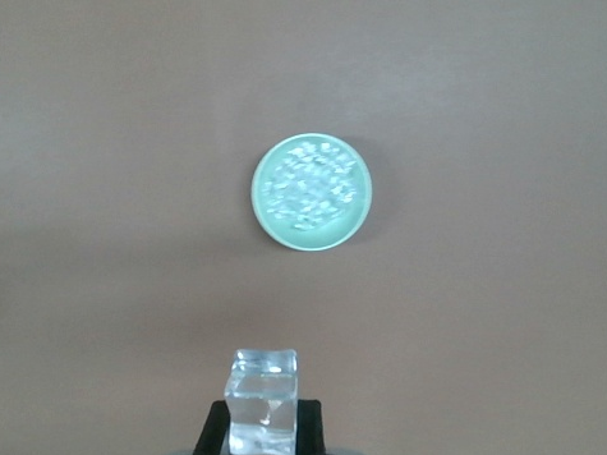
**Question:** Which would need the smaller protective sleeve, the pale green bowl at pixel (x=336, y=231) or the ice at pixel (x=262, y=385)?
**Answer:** the ice

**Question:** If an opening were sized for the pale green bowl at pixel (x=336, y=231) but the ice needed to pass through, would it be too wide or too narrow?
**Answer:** too wide

